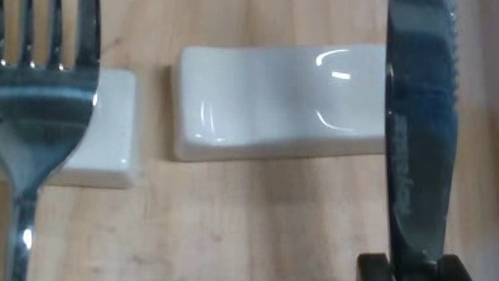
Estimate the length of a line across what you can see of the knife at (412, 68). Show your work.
Actual size ≈ 1.4 cm
Edge pixels: (386, 68), (455, 68)
Size in the image = 455 - 386 = 69 px
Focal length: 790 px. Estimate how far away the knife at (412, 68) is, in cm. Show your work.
Depth = focal length * actual size / size in the image = 790 * 1.4 / 69 = 16.0 cm
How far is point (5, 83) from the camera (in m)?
0.224
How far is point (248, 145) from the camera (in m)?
0.242
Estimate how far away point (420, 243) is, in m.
0.175
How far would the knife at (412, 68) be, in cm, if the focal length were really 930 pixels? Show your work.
Depth = focal length * actual size / size in the image = 930 * 1.4 / 69 = 18.9 cm
